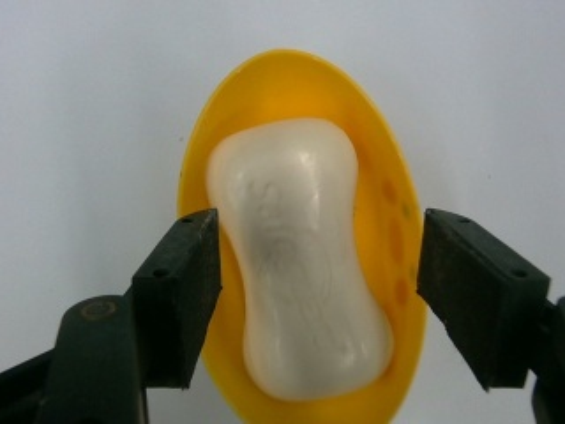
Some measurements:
Operator: Is there a yellow dish in view?
Robot: yes
Operator: From where the camera stands, is the white soap at (304, 265) or the point at (564, 69) closer?
Robot: white soap at (304, 265)
Operator: Find the depth of the point at (528, 112). In cm, please. Number only.
Robot: 17.2
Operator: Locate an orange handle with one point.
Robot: no orange handle in this image
